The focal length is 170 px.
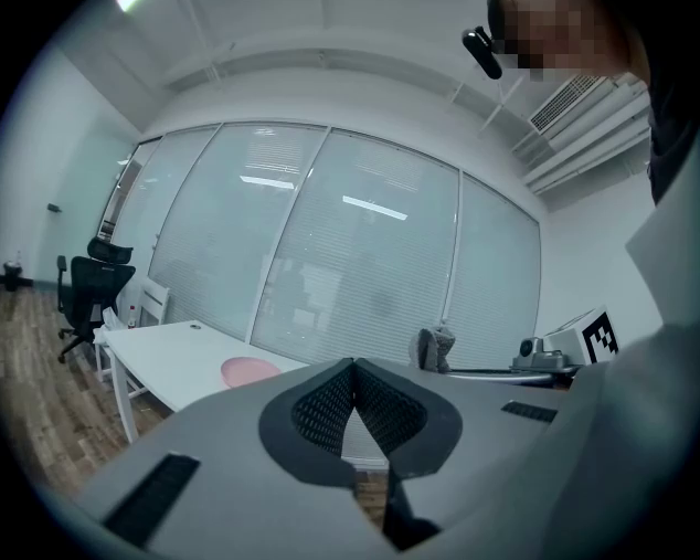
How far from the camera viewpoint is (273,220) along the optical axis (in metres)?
0.942

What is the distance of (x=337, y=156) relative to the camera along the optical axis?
1.019 metres

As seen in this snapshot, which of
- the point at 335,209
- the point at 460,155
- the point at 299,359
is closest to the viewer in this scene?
the point at 299,359

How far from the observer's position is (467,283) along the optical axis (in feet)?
3.205

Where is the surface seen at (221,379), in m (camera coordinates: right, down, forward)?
(-0.463, 0.360, 0.462)

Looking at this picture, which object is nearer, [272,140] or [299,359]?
[299,359]

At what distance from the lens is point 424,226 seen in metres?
0.998

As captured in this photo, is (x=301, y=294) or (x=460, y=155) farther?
(x=460, y=155)

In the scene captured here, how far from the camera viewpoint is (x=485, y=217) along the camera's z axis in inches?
41.43

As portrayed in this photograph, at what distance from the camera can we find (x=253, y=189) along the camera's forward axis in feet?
3.136

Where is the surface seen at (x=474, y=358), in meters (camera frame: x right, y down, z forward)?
(0.848, 0.539, 0.926)

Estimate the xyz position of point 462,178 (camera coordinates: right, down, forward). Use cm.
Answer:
(90.0, -81.7, 106.7)

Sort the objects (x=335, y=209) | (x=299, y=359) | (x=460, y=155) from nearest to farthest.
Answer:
(x=299, y=359)
(x=335, y=209)
(x=460, y=155)

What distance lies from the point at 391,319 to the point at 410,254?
406mm

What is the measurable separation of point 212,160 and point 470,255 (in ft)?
7.002

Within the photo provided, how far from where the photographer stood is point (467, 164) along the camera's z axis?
1111 mm

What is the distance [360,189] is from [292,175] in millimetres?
475

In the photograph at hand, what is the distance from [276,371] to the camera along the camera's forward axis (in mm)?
642

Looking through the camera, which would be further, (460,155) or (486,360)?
(460,155)

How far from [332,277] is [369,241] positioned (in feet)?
0.996

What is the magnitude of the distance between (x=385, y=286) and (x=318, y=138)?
1200 mm

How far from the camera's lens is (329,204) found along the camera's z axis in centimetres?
97.5

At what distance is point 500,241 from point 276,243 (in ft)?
5.367
